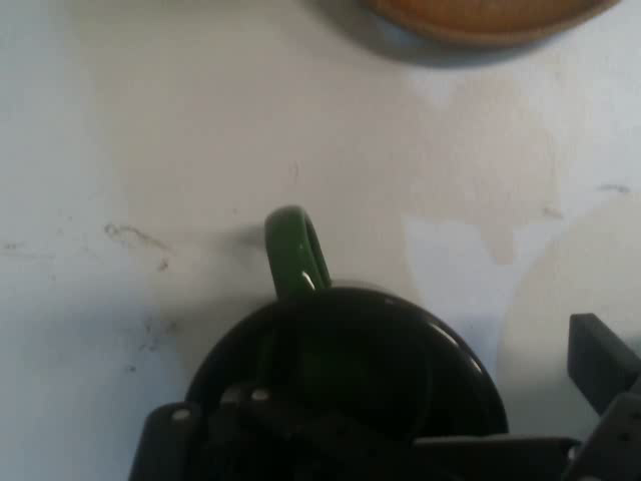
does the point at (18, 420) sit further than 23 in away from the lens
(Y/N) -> N
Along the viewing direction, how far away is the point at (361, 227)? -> Its depth is about 23.7 cm.
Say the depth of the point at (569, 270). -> The camera is 23.7 cm from the point at (569, 270).
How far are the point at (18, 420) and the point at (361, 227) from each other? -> About 15.6 cm apart.
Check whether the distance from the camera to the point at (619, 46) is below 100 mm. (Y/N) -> N
